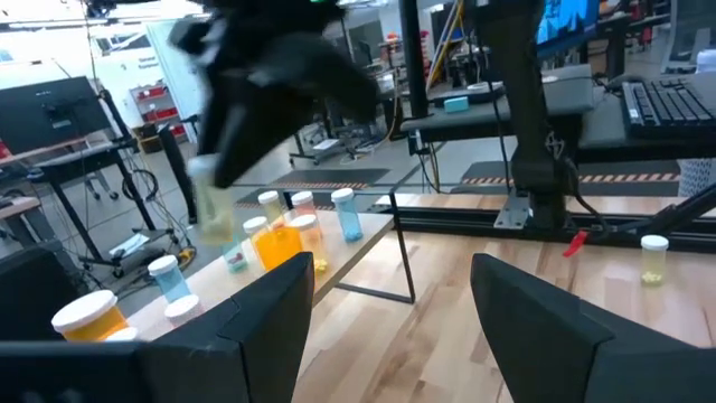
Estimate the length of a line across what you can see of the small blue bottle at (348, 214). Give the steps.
Real span ≈ 6.4 cm
Opposite edges: (340, 189), (356, 239)
Span in pixels = √((356 − 340)² + (239 − 189)²) = 52 px
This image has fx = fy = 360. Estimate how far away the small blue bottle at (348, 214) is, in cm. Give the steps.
Distance = focal length × real span ÷ span in pixels = 360 × 6.4 ÷ 52 = 44.3 cm
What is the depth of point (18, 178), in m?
2.50
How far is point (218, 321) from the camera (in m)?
0.07
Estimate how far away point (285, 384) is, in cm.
8.1
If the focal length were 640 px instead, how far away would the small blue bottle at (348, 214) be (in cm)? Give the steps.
Distance = focal length × real span ÷ span in pixels = 640 × 6.4 ÷ 52 = 78.8 cm
